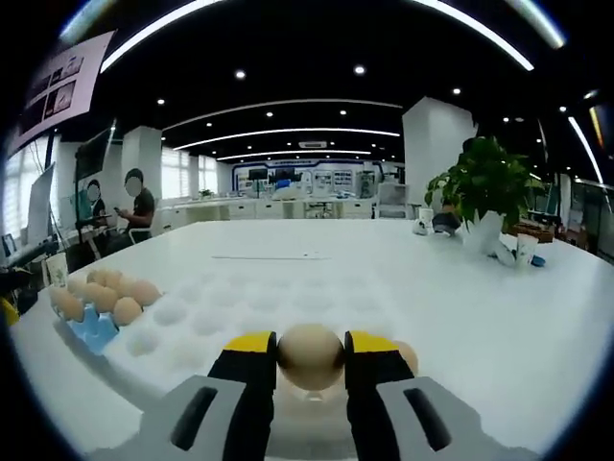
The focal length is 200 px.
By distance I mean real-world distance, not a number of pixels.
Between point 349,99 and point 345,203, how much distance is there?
7.672 feet

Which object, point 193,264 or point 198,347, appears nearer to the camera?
point 198,347

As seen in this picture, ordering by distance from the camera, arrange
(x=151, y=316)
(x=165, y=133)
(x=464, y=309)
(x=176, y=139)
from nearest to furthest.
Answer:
(x=151, y=316) < (x=464, y=309) < (x=165, y=133) < (x=176, y=139)

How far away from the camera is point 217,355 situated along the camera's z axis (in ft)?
0.429

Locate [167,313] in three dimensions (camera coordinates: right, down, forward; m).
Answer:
(-0.160, 0.084, 0.173)

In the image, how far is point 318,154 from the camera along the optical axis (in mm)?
5327

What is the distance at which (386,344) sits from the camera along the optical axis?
0.275 feet

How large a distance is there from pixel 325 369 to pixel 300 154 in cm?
580.0

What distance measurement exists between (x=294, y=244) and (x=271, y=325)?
39.6 centimetres

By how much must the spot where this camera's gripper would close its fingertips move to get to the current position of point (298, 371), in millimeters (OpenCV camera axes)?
(-17, 12, -41)

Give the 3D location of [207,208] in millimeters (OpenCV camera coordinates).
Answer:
(-1866, -534, 3322)

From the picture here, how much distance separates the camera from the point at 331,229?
774 mm

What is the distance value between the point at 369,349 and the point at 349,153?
229.74 inches

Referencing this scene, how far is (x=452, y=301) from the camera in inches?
9.55

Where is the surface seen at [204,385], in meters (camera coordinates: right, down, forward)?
(-0.036, 0.050, 0.048)

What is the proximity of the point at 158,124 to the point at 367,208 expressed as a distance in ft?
15.611

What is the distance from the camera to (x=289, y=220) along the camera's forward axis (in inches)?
39.78

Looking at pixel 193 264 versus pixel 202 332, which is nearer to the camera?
pixel 202 332

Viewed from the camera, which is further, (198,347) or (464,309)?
(464,309)

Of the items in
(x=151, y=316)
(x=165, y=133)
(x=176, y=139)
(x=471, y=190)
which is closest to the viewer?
(x=151, y=316)

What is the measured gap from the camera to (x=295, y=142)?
5.243 meters

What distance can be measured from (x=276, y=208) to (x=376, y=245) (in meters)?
2.257

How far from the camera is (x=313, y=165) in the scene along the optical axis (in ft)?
17.861

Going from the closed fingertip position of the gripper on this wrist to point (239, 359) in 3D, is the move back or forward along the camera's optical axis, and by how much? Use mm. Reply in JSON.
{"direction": "back", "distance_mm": 58}

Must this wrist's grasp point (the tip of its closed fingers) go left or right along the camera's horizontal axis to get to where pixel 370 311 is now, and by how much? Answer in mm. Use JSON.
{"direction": "right", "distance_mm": 53}

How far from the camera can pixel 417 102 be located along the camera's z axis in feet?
8.811

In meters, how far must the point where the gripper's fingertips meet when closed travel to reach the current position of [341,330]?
0.057
